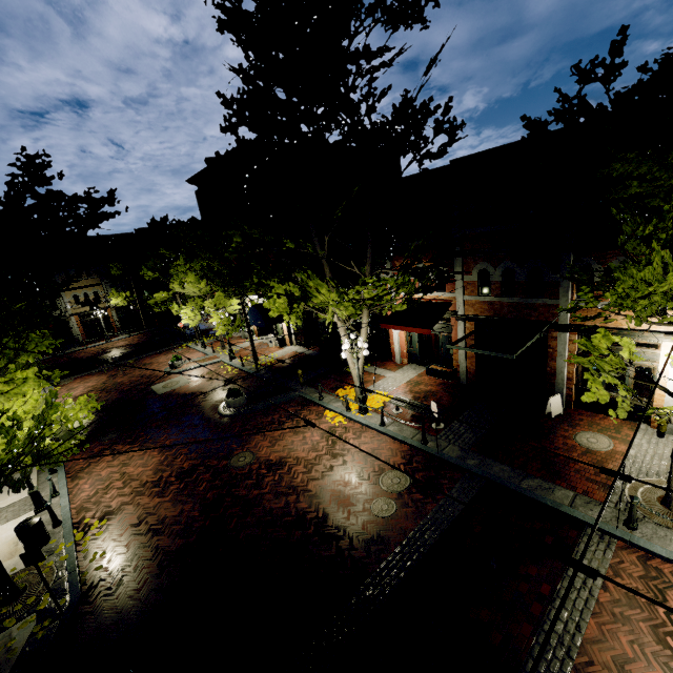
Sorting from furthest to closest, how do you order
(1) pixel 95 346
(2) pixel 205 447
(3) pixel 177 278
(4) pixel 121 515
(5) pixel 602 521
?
(1) pixel 95 346 > (3) pixel 177 278 > (2) pixel 205 447 > (4) pixel 121 515 > (5) pixel 602 521

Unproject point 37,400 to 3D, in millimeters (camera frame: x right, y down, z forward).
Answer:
(-8585, 1826, 9656)

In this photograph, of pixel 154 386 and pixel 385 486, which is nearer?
pixel 385 486

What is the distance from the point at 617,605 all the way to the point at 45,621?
12.6 meters

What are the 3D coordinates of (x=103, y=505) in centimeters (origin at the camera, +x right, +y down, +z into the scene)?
(-818, 593, 1182)

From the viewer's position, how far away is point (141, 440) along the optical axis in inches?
621

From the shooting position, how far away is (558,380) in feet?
41.8

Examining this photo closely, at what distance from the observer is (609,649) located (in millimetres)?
6066

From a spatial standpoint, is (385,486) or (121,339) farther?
(121,339)

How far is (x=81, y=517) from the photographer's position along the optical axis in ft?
37.3

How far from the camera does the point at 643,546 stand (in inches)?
298

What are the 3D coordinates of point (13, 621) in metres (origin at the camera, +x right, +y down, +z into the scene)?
(-7.73, 6.83, 8.05)

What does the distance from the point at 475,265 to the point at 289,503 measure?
11523 mm

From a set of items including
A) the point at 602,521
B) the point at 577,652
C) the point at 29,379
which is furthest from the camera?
the point at 29,379

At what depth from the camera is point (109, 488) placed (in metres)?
12.7

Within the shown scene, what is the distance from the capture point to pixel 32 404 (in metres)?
9.59

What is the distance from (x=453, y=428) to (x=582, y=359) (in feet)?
17.3

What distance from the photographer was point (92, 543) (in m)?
10.3

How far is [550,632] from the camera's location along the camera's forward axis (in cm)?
225

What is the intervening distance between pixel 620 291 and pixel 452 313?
9398 mm

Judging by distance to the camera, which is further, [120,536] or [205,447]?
[205,447]

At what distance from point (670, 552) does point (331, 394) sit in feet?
40.6

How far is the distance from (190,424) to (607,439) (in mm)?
16953
